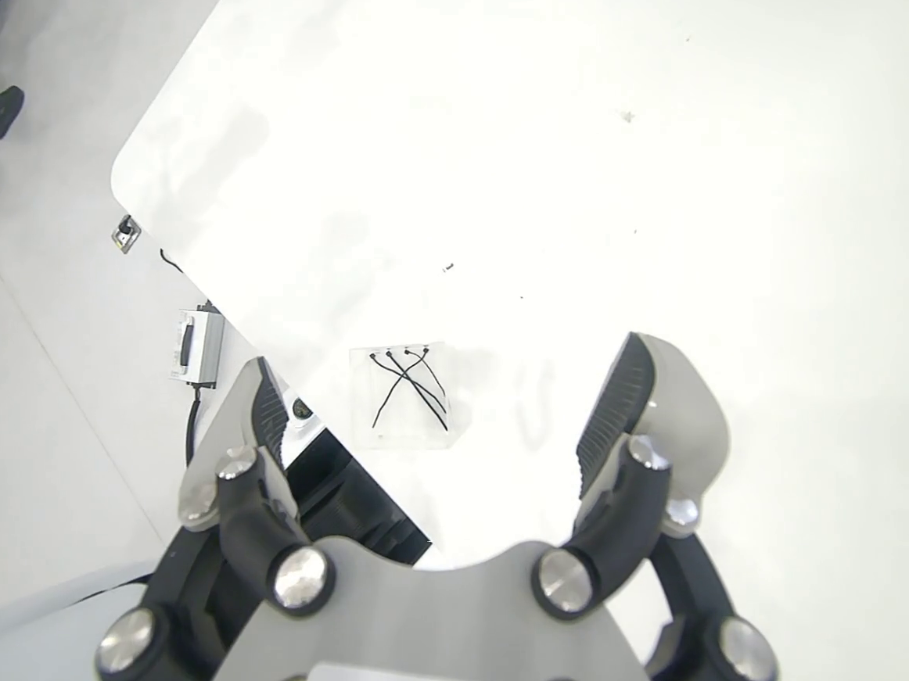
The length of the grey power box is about 27.7 centimeters.
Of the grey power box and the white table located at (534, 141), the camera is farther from the grey power box.
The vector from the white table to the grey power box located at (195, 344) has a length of 127.7 centimeters.
